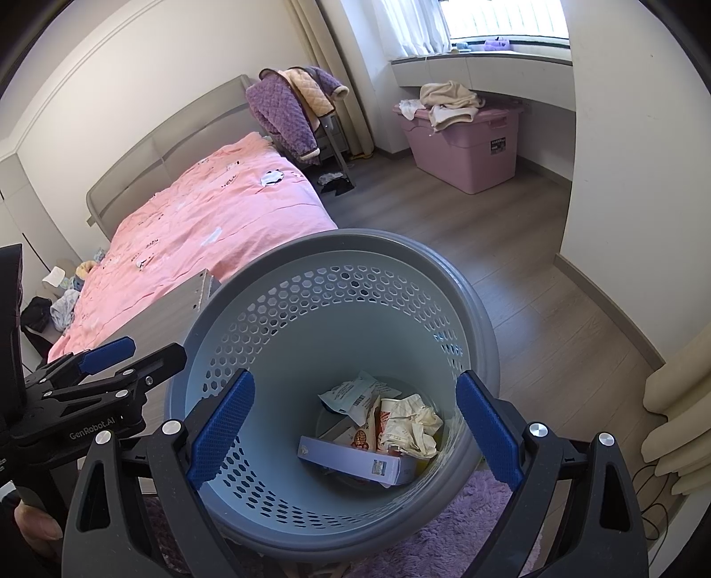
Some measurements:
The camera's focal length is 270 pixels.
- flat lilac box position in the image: 356,463
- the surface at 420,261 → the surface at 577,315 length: 87.4 centimetres
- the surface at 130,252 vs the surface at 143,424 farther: The surface at 130,252
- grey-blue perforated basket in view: Yes
